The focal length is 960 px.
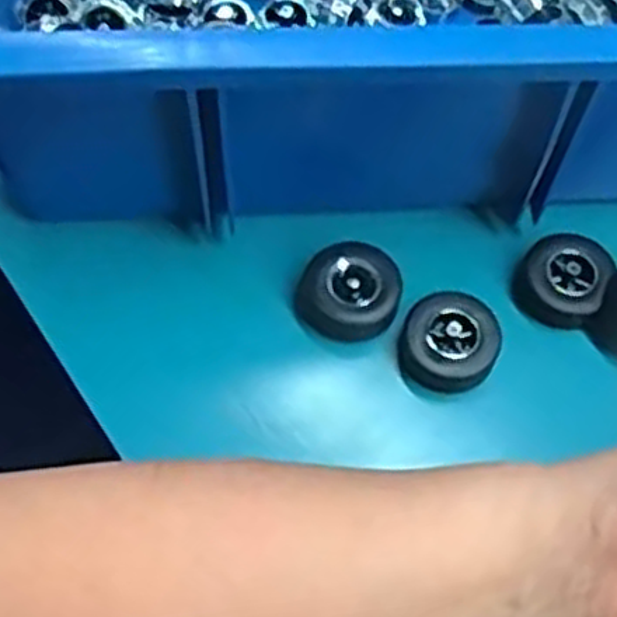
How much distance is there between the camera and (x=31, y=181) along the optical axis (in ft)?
1.237

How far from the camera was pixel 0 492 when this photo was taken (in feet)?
0.944

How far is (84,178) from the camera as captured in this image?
378 mm

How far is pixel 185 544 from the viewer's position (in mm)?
279

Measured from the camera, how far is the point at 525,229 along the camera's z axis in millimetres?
399

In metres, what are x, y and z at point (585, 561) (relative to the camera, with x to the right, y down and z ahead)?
(0.083, 0.076, 0.280)

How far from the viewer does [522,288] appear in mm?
383

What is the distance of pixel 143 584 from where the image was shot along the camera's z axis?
0.897 ft

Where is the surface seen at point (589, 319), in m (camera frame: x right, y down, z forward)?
(0.112, 0.005, 0.375)

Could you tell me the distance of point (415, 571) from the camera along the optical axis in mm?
279

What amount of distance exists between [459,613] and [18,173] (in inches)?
8.82

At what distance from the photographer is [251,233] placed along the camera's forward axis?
1.314 ft

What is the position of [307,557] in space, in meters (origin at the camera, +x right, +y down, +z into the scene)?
(0.000, 0.074, 0.282)
